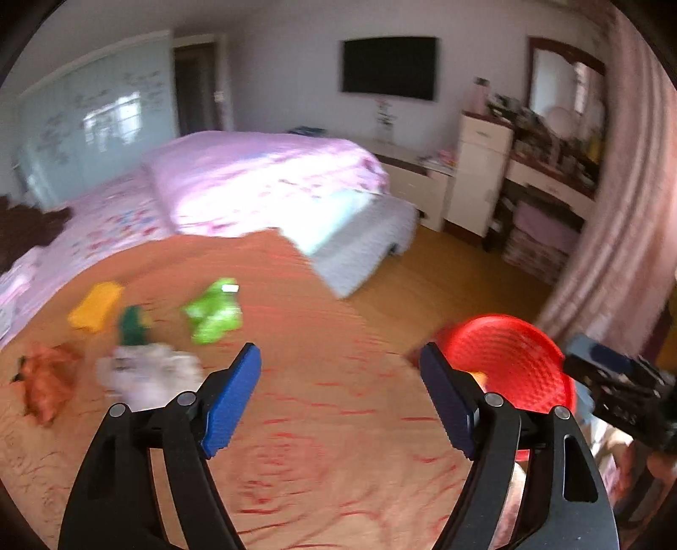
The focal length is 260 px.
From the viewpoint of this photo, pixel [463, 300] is 1.129 meters away.
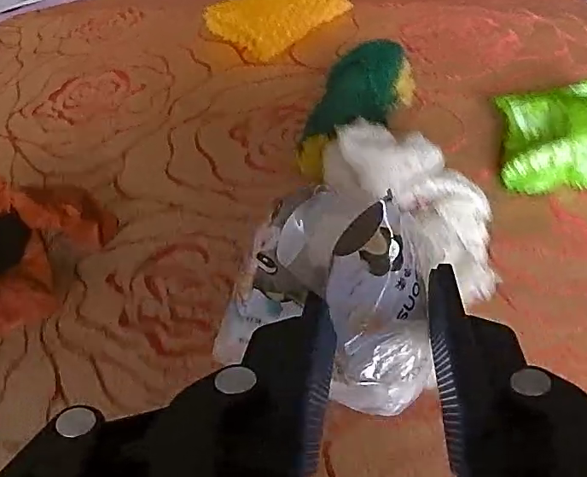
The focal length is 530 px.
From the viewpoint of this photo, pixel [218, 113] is 0.274 meters away.
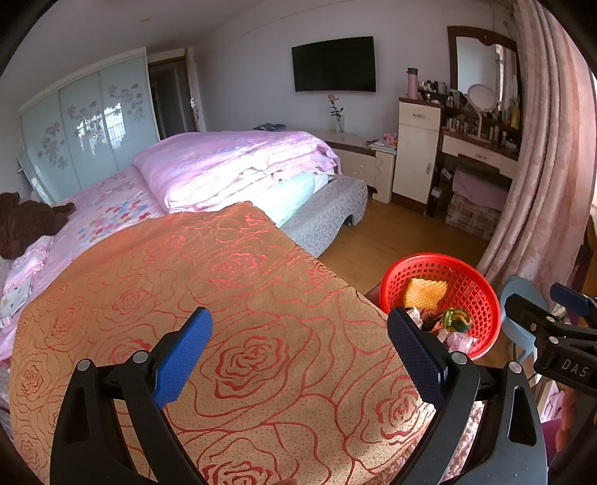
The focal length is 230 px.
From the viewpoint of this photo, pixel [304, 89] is 1.941 meters away.
